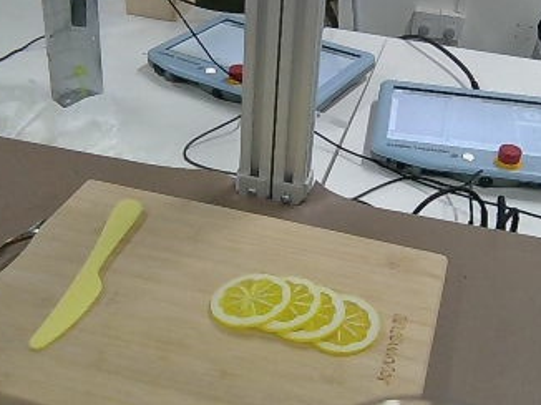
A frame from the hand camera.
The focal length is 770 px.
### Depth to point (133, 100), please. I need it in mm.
The depth at point (133, 100) is 1105 mm.

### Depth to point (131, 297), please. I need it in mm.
The depth at point (131, 297) is 588 mm.

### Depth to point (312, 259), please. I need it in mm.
The depth at point (312, 259) is 630 mm.

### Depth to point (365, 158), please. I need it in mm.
The depth at point (365, 158) is 991 mm.

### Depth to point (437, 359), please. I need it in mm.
The depth at point (437, 359) is 568 mm.

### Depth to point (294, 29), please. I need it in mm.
The depth at point (294, 29) is 618 mm.

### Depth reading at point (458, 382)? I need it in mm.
The depth at point (458, 382) is 549 mm.

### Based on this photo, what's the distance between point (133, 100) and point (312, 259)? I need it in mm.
The distance from point (133, 100) to point (312, 259) is 561 mm.

